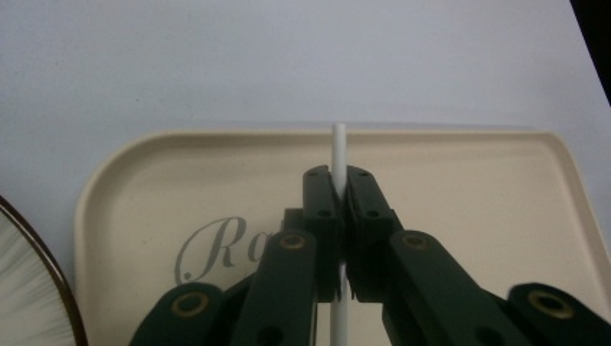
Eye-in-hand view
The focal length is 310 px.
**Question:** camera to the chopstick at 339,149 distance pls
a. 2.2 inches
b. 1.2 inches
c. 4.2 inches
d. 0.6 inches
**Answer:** c

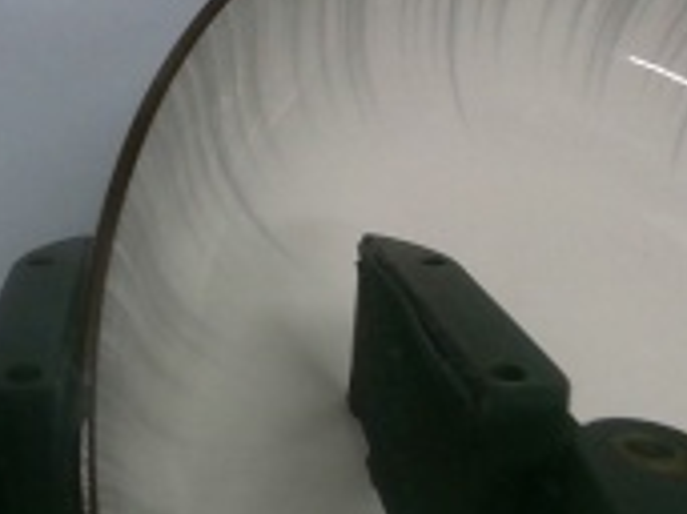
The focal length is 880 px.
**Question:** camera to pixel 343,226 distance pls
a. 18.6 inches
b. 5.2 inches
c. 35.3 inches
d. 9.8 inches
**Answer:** b

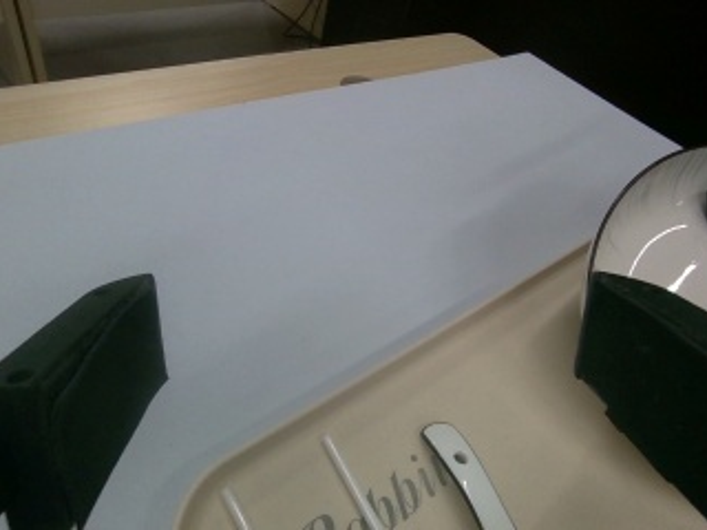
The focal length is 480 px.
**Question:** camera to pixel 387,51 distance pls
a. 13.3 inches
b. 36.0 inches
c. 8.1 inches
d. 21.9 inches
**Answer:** d

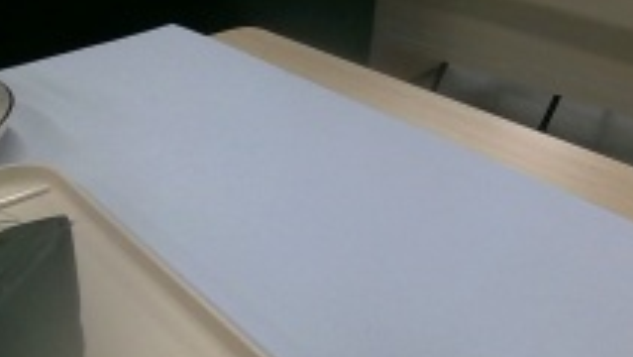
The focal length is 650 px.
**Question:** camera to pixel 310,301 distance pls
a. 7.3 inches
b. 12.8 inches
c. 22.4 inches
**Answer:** b

